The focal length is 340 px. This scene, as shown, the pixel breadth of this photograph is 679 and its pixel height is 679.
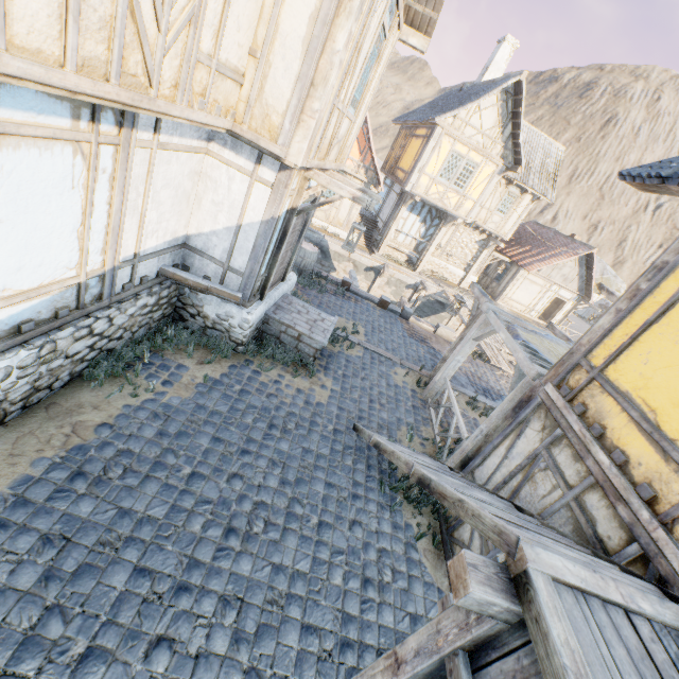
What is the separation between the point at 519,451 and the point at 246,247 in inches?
230

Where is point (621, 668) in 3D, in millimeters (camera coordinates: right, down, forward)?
(1516, 1773, 1827)

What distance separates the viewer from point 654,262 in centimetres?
438

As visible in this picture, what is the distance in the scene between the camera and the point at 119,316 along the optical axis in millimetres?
5500

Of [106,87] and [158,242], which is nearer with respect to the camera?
[106,87]

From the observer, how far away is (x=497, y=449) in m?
5.55

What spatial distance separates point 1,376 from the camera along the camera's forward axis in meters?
3.91

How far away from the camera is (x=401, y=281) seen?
65.5 feet

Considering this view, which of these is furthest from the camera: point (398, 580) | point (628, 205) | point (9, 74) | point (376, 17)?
point (628, 205)

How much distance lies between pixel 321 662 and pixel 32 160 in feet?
19.8

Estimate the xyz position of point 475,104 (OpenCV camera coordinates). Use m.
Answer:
(6.22, -10.72, 15.48)

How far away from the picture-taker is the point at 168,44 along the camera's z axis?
3.34 metres

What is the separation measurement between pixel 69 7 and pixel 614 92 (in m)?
109

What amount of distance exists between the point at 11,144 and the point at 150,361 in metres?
3.80

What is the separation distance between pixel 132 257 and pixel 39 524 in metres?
3.75

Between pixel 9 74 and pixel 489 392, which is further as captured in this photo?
pixel 489 392

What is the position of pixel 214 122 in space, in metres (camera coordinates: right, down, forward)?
(-1.70, -2.97, 4.64)

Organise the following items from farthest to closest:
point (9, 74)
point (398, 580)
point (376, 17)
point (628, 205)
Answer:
1. point (628, 205)
2. point (376, 17)
3. point (398, 580)
4. point (9, 74)

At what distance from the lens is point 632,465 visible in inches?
141

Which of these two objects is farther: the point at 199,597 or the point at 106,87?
the point at 199,597

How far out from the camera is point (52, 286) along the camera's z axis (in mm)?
4203

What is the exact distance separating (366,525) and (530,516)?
2.40m

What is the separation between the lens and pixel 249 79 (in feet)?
15.9
